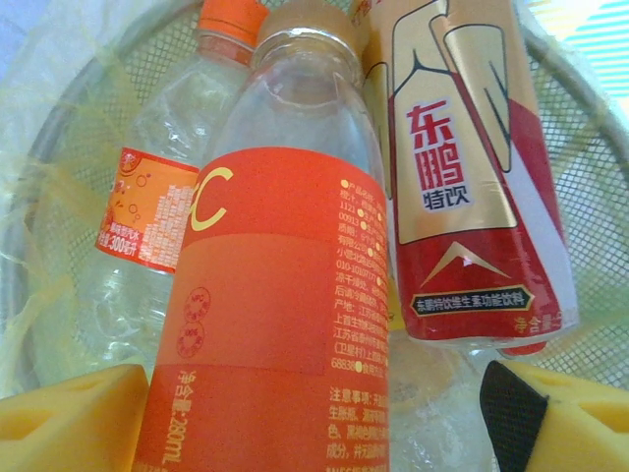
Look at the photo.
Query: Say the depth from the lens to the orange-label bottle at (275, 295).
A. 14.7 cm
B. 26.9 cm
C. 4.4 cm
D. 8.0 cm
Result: D
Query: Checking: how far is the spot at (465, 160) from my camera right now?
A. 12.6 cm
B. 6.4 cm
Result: A
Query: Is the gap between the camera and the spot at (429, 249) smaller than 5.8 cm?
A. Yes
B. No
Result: B
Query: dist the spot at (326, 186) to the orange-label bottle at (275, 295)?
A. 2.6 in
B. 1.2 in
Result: B
